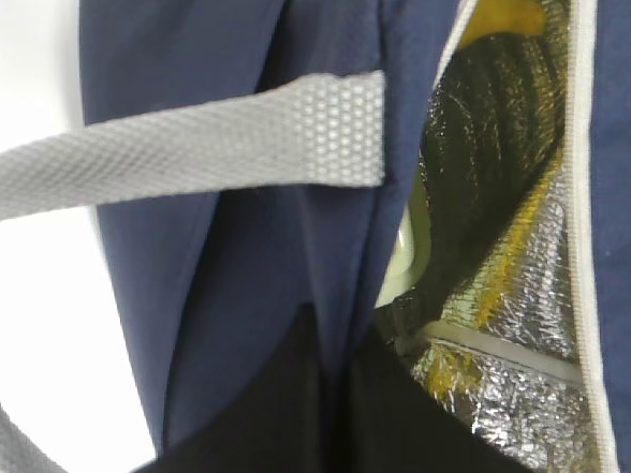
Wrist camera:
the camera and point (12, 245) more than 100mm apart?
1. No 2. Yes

2

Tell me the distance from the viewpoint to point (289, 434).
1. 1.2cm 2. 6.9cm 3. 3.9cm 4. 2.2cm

2

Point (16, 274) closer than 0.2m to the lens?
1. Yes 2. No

2

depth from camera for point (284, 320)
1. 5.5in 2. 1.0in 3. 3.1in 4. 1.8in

1

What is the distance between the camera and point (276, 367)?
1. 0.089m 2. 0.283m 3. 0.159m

1

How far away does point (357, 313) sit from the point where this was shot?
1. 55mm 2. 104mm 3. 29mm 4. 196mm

2

